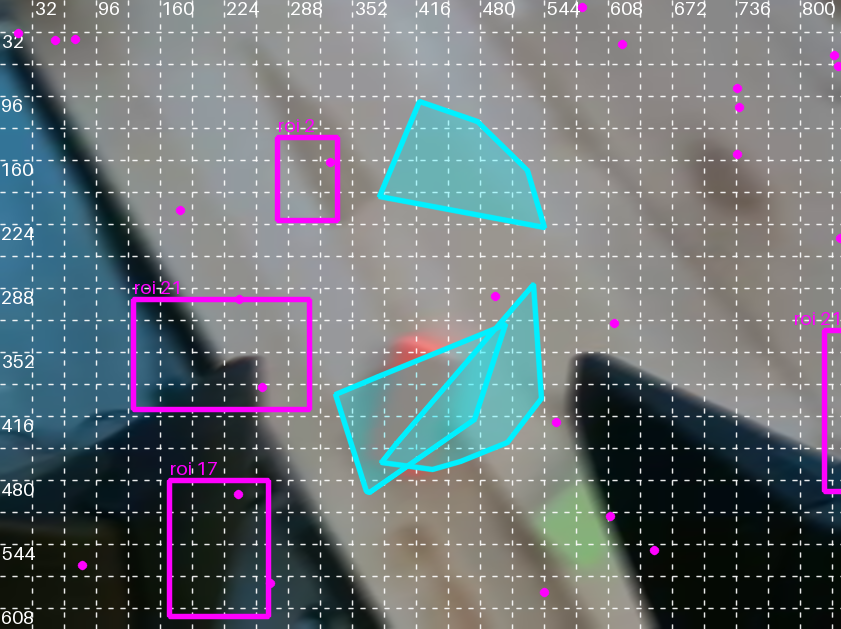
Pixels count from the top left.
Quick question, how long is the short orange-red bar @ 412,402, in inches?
approximately 2.6 inches
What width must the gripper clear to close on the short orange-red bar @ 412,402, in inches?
approximately 1.3 inches
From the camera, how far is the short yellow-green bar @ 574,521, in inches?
approximately 10.8 inches
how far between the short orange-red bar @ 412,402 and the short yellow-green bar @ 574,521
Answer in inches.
approximately 3.4 inches
